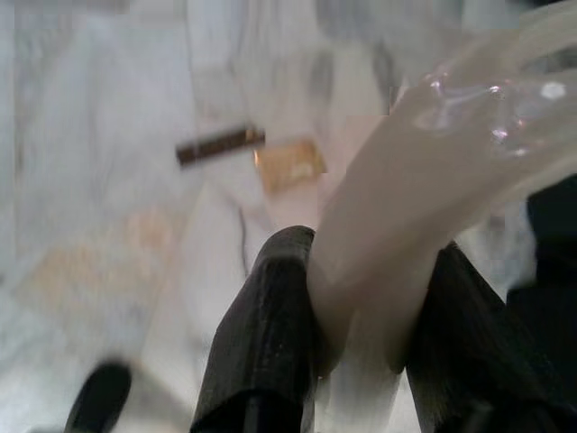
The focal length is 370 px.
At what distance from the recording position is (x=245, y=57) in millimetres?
804

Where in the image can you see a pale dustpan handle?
(398,244)

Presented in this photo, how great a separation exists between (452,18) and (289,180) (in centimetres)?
65.8

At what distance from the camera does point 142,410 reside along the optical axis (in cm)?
62.2

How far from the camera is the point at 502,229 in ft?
3.070

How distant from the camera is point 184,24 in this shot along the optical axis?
78.5 cm

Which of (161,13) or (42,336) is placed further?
(161,13)

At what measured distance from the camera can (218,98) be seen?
76.2 centimetres

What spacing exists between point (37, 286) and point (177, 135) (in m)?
0.351

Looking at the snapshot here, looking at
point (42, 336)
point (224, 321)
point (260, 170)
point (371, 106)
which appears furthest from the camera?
point (371, 106)

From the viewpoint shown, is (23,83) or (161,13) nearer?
(23,83)

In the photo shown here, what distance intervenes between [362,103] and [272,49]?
24.1cm

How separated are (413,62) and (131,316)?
85.4cm

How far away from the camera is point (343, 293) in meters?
0.061

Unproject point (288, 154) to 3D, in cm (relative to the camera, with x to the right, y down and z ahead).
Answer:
(-0.3, -11.8, 78.1)

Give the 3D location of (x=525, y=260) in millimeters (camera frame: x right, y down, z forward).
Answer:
(569, 122, 880)

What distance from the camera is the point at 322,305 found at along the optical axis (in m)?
0.064

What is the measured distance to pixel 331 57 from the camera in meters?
0.857
